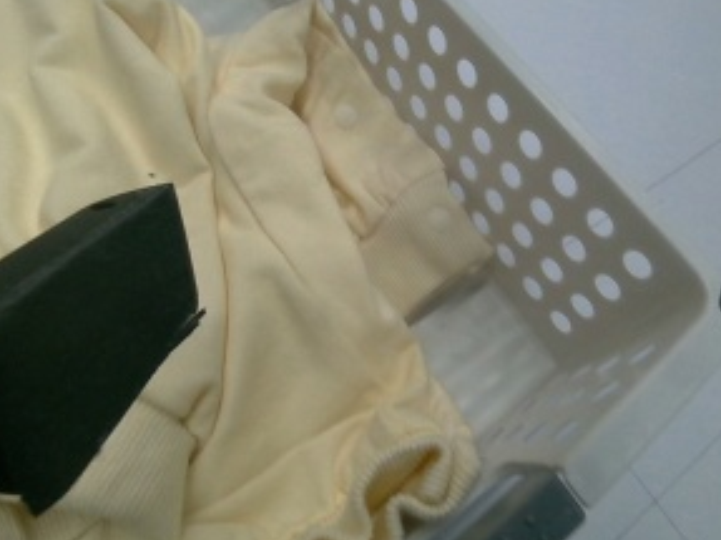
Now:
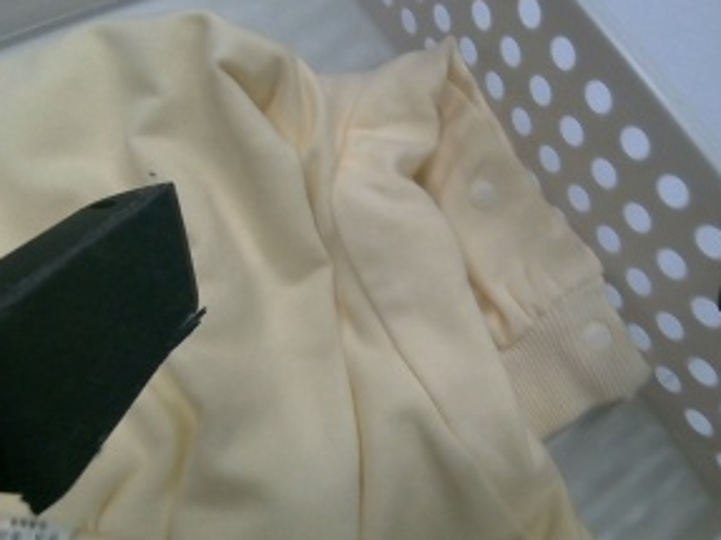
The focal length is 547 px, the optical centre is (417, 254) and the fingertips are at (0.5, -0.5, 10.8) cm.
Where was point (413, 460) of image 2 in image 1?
[271, 308]
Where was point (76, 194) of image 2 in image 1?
out of view
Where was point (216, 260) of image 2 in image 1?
[102, 160]
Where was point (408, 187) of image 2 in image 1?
[275, 105]
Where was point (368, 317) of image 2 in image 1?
[238, 206]
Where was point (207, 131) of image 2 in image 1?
[101, 63]
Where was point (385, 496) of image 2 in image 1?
[245, 335]
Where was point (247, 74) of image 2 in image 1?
[131, 12]
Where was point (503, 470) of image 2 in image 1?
[352, 319]
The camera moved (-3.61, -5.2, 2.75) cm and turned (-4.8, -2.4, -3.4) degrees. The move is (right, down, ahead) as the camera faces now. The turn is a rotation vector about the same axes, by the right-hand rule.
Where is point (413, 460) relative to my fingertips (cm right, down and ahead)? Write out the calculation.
Same point in image 1: (271, 308)
Lens distortion: small
Corrected for the turn = (271, 308) rotated by (4.8, 2.4, 3.4) degrees = (294, 254)
Parallax in y = 254 − 460 = -206 px
Pixels from centre = 254 − 254 = 0 px
Depth = (focal length × move down − pixels from centre × move ahead) / parallax = (547 × (-5.2) − 0 × 2.75) / (-206) = (-2844.4 − 0) / (-206) = -2844.4 / (-206) = 13.8 cm
Right of the camera = (x − centre x) × depth / focal length = (413 − 417) × 13.8 / 547 = -0.1 cm
Down from the camera = (y − centre y) × depth / focal length = (460 − 254) × 13.8 / 547 = 5.2 cm
Offset = (right, down, depth) − fingertips = (-0.1, 5.2, 13.8) − (0.5, -0.5, 10.8) = (-0.6, 5.7, 3.0) cm
Is that point where the fingertips would close? no
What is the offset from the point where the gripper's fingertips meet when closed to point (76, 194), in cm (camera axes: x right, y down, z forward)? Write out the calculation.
Same point in image 1: out of view, so can't triangulate
Estimated depth ≈ 15.0 cm
Right of the camera = (x − centre x) × depth / focal length = (76 − 417) × 15.0 / 547 = -9.4 cm
Down from the camera = (y − centre y) × depth / focal length = (194 − 254) × 15.0 / 547 = -1.6 cm
Offset = (right, down, depth) − fingertips = (-9.4, -1.6, 15.0) − (0.5, -0.5, 10.8) = (-9.9, -1.1, 4.2) cm
Is that point where the fingertips would close? no
